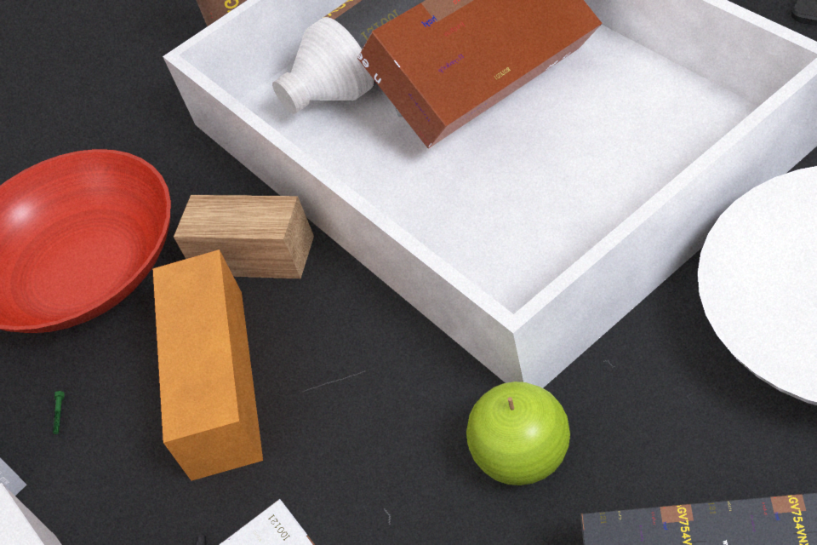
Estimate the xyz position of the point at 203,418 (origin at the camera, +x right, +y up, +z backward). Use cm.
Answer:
(-12.5, -8.9, -67.1)

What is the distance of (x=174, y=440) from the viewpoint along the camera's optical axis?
666mm

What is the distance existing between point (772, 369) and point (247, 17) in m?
0.494

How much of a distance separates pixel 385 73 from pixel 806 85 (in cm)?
28.7

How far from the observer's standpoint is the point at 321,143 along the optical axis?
87.2 cm

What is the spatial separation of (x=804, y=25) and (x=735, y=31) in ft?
0.365

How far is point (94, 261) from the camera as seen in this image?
32.99 inches

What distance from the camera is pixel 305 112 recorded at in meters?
0.899

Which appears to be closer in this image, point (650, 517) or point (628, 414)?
point (650, 517)

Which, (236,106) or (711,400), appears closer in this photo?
(711,400)

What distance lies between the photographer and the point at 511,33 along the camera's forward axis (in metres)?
0.815

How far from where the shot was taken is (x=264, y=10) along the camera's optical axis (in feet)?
2.930

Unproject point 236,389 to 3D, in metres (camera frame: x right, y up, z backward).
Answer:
(-0.107, -0.073, -0.681)

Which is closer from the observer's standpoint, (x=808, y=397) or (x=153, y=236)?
(x=808, y=397)

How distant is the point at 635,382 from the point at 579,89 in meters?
0.270

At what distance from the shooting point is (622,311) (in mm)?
711

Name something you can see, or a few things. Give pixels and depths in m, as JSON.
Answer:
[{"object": "bowl", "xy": [77, 237], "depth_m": 0.859}]

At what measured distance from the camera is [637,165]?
2.596ft
